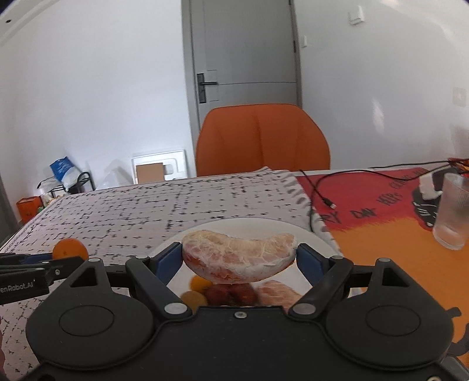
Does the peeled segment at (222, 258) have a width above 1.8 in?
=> No.
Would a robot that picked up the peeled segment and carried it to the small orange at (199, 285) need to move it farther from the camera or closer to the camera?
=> Farther.
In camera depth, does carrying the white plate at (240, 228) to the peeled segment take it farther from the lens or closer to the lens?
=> Closer.
